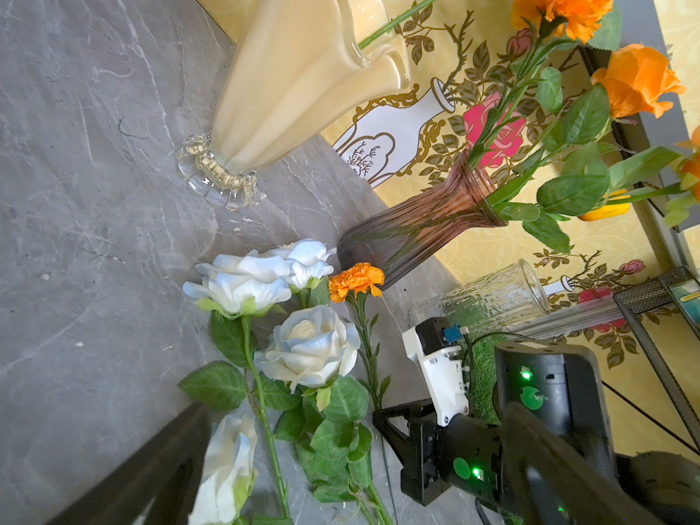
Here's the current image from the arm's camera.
- If this image were projected onto a thin screen and watched from in front of the screen, would the orange rose at pixel (637, 77) appear to the left or right of the pale blue-white rose at pixel (311, 353)? Format: JSON
- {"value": "right"}
- Counting the orange rose at pixel (637, 77) and the pale blue-white rose at pixel (311, 353), how many lie further left in the image than the pale blue-white rose at pixel (311, 353): one or none? Format: JSON
- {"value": "none"}
